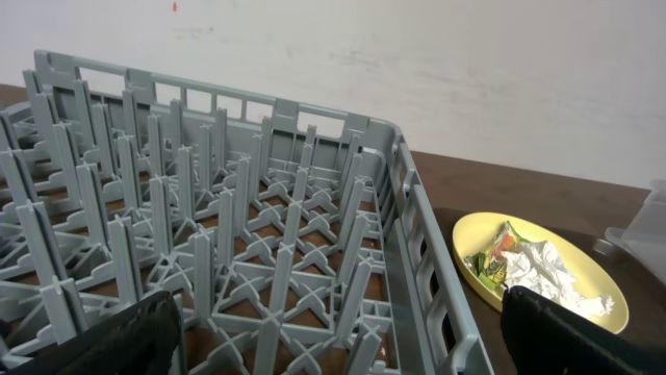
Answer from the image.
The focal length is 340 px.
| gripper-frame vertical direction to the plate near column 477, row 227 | down |
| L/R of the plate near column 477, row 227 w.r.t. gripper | right |
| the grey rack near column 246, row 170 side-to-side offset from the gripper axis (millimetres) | 83 left |
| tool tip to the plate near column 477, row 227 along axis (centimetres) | 29 |
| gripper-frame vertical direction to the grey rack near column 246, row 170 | down |
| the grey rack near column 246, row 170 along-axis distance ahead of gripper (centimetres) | 22 |
